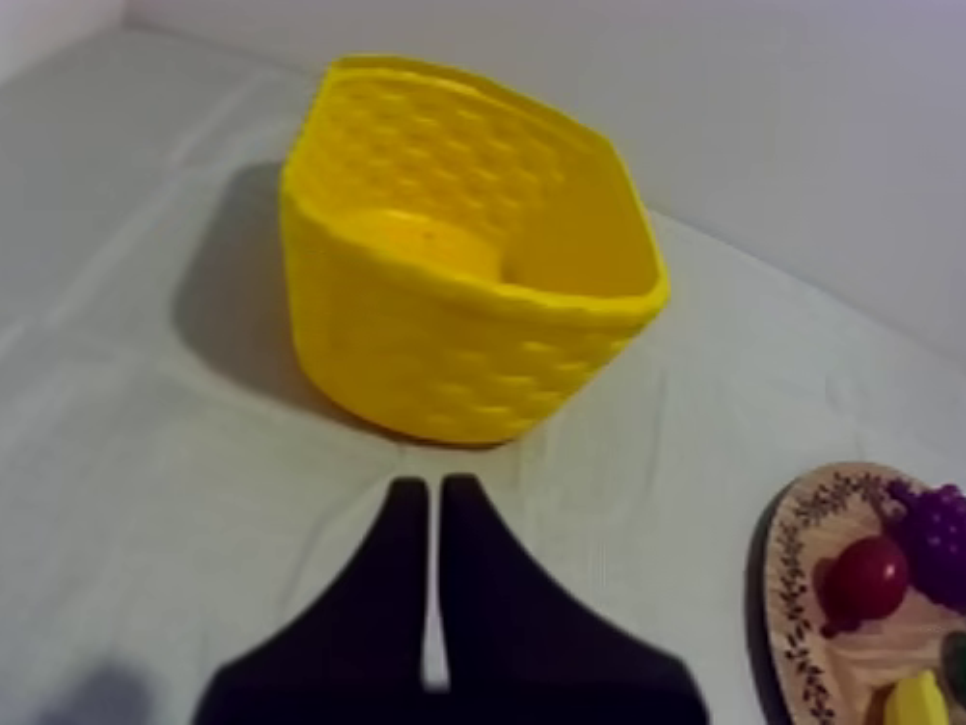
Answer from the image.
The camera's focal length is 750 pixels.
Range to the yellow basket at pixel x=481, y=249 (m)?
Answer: 0.527m
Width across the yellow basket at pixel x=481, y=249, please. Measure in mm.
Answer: 174mm
